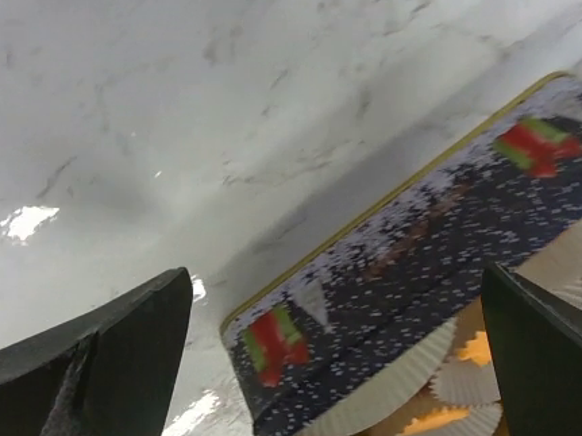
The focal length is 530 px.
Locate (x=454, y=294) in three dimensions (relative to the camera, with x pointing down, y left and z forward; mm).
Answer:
(23, -49, 156)

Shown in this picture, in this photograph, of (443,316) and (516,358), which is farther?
(443,316)

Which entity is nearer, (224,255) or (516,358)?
(516,358)

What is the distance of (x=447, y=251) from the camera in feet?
0.55

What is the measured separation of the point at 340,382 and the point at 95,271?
0.08 meters

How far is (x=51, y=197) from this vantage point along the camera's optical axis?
5.89 inches

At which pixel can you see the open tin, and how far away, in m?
(438,227), 0.174 m

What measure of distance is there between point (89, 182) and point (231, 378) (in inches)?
4.22

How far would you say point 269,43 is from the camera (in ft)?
0.48

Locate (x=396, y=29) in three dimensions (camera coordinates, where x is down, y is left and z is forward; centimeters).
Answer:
(-5.7, -3.2, 15.7)

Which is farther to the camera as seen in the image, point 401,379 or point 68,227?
point 401,379

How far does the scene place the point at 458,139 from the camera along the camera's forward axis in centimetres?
19.2

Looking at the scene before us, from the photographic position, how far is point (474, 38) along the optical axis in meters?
0.17

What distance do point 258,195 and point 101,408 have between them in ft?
0.29

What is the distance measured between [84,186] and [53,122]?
20 millimetres

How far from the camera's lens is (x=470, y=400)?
0.24 m

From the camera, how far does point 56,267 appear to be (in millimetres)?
162

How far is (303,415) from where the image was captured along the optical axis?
159 millimetres
